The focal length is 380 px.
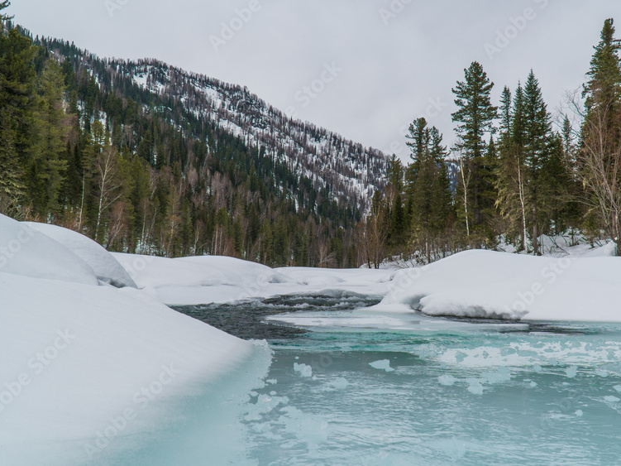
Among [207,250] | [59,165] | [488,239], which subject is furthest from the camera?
[207,250]

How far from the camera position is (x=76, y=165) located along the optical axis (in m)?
44.2

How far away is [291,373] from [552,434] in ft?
9.48

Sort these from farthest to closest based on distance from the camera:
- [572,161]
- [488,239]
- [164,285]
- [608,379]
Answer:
[488,239]
[572,161]
[164,285]
[608,379]

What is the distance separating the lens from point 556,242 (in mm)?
27740

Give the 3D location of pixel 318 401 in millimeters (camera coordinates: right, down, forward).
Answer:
(85, 1605, 3611)

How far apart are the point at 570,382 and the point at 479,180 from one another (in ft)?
100

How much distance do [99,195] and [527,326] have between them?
138 feet

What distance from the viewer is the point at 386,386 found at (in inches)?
162

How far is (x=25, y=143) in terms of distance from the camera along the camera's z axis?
33613 millimetres

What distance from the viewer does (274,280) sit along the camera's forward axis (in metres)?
23.7

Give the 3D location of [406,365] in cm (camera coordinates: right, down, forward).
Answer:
(134, 184, 518)

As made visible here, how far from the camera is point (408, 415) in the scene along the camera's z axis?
10.6 ft

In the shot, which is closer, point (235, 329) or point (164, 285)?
point (235, 329)

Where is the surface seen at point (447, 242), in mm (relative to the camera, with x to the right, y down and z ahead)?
(12703, 921, 34092)

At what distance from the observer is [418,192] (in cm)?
3738

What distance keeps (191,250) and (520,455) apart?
60.8m

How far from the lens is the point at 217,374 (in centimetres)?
440

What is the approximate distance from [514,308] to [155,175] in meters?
65.0

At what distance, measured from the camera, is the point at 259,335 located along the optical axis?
7.96 meters

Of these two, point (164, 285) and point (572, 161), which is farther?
point (572, 161)

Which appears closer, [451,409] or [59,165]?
[451,409]

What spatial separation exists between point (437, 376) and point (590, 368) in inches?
82.6
